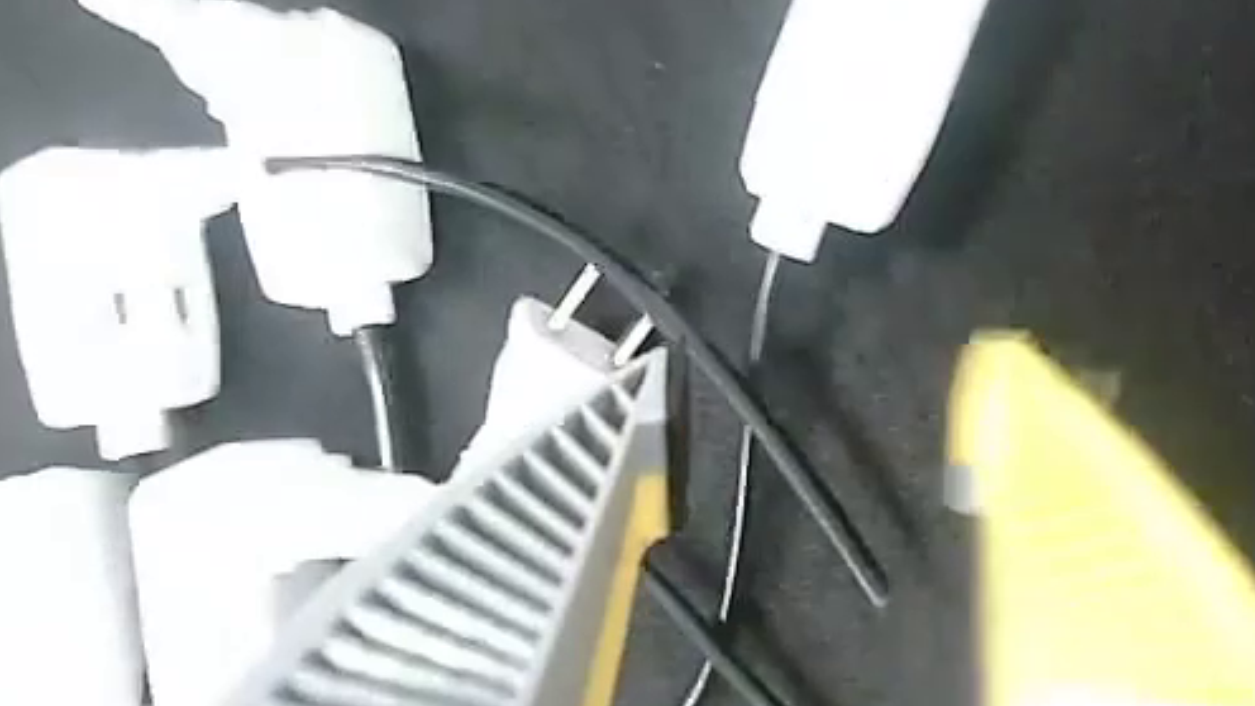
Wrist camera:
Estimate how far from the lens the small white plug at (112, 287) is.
I'd estimate 21.6 centimeters.
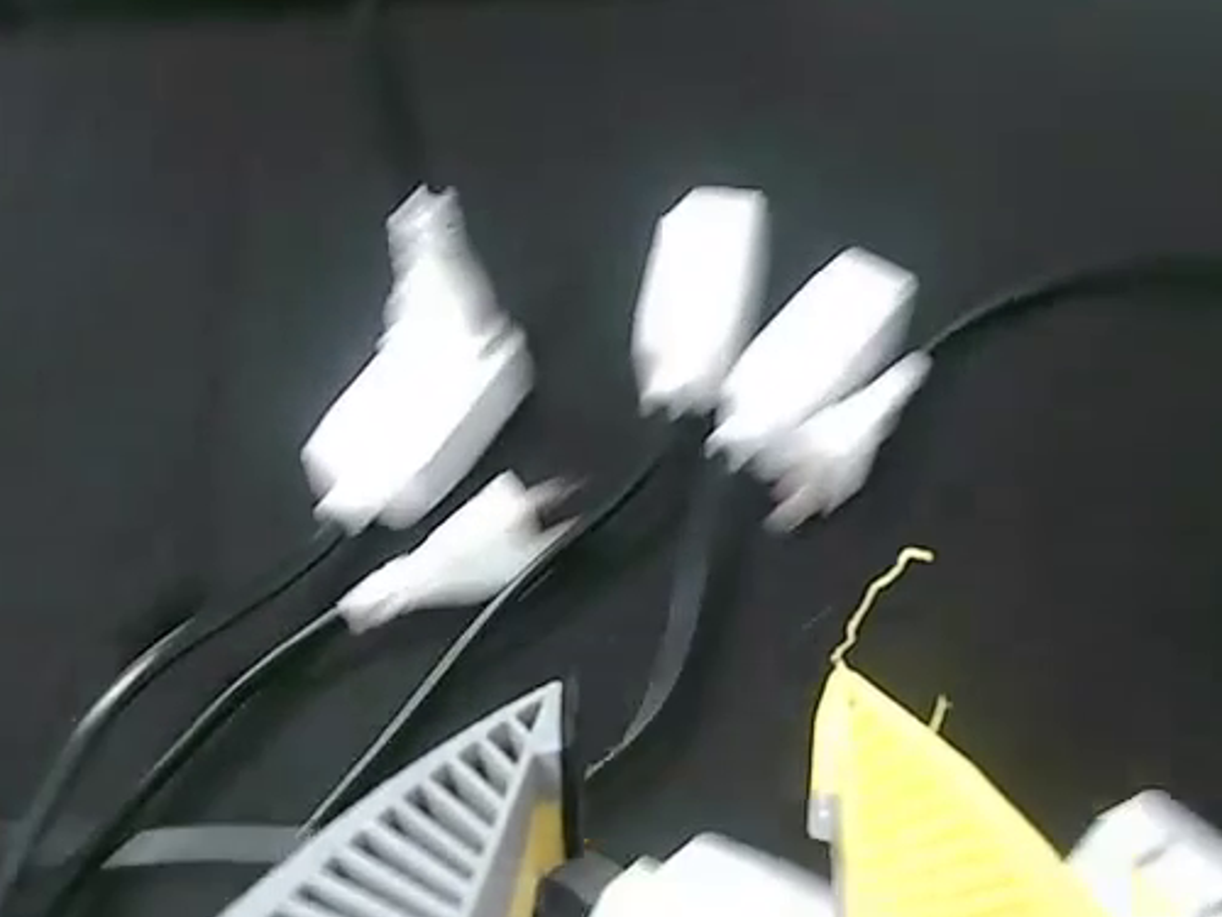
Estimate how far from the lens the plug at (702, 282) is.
I'd estimate 26.5 centimeters.
